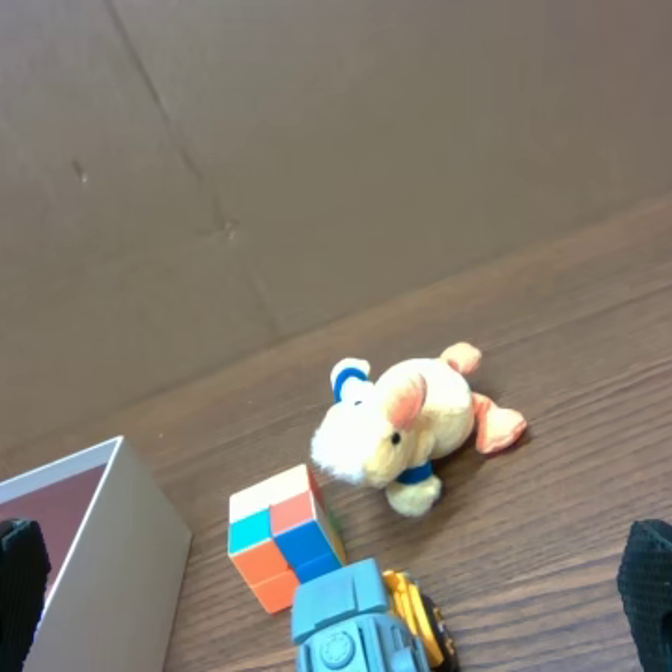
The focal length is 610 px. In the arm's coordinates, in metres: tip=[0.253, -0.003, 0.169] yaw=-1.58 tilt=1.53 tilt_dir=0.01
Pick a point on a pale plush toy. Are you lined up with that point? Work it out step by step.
Pale plush toy: at (398, 422)
Spot straight below the gripper: below the image
Offset right in the image ≈ -0.011 m
Offset up in the image ≈ 0.193 m
Image right, in the arm's axes = (cos(yaw), sin(yaw)) = (cos(-1.58), sin(-1.58)) = (-0.009, -1.000)
Image up, in the arm's axes = (-sin(yaw), cos(yaw)) = (1.000, -0.009)
Move = offset right * image right + offset up * image up = -0.011 * (-0.009, -1.000) + 0.193 * (1.000, -0.009) = (0.193, 0.009) m
Target = tip + move = (0.253, -0.003) + (0.193, 0.009) = (0.446, 0.006) m
Length of the move = sqrt(0.193^2 + 0.009^2) = 0.193 m
Lined up (within 0.02 m)? 0.193 >= 0.02, so no
